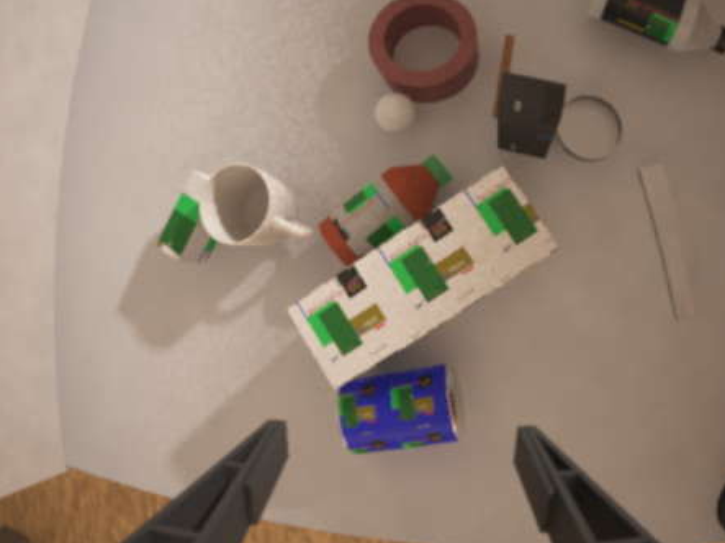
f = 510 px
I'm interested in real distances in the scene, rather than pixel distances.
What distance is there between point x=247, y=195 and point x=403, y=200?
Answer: 19 cm
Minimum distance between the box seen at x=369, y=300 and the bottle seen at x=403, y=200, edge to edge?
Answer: 1 cm
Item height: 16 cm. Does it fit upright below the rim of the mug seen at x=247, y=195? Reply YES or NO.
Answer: NO
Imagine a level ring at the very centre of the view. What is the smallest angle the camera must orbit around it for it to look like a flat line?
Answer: 75°
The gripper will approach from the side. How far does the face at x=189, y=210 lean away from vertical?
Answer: 90°
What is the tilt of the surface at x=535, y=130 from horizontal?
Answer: 90°
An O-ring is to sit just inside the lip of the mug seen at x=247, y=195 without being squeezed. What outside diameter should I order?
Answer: 7 cm
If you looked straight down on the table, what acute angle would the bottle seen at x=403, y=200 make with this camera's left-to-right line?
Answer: 36°
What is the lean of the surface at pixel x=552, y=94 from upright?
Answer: 90°
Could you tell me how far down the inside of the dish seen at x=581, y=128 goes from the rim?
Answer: 1 cm
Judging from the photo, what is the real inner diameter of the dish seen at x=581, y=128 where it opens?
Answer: 7 cm
